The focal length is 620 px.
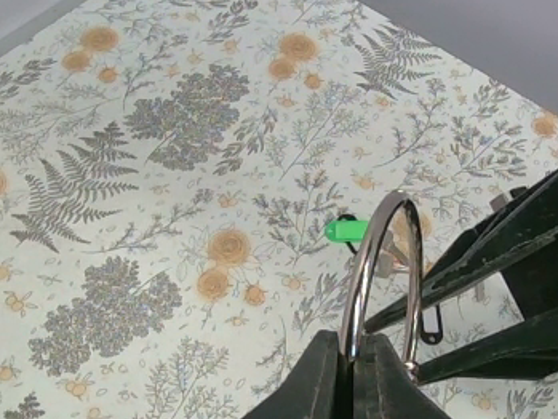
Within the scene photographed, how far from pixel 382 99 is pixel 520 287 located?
513mm

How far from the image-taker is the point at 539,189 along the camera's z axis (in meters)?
0.209

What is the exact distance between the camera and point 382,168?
0.656 m

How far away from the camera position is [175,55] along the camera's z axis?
2.390ft

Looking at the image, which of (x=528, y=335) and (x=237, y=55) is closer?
(x=528, y=335)

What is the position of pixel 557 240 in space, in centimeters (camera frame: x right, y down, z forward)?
(9.8, 1.1, 20.9)

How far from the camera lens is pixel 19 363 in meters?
0.527

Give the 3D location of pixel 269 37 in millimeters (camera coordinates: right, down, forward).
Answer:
(-9, -199, 755)

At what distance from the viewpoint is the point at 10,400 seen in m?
0.510

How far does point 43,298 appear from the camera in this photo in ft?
1.837

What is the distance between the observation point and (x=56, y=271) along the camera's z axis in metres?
0.575

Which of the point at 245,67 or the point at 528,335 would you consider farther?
the point at 245,67

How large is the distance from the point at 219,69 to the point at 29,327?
1.119ft

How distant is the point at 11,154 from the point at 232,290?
0.848 feet

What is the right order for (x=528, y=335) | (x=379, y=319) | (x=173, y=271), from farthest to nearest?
(x=173, y=271), (x=379, y=319), (x=528, y=335)

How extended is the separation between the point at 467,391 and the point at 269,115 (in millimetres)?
353

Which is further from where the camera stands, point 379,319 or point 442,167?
point 442,167

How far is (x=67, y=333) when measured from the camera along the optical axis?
1.780ft

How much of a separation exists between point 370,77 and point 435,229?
0.692 feet

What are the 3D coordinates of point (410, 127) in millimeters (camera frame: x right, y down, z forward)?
(146, -91, 690)

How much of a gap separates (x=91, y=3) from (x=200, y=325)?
0.423m

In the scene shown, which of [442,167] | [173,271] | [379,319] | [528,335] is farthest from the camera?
[442,167]

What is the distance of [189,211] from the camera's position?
2.018ft
